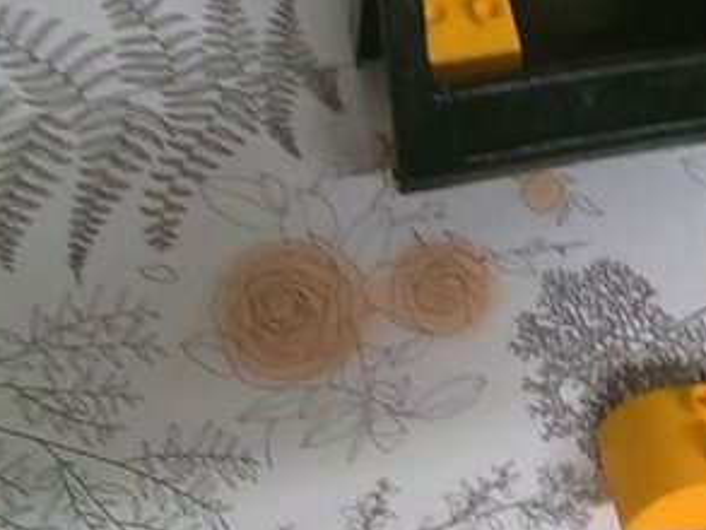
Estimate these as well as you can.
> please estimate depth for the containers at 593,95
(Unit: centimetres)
23.6 cm
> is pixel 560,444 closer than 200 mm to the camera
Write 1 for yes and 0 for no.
0
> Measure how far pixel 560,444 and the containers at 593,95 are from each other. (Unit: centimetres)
9.3 cm
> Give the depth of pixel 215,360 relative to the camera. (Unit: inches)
9.9 in
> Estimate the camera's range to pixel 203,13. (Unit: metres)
0.286 m
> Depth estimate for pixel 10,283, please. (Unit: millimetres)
258 mm
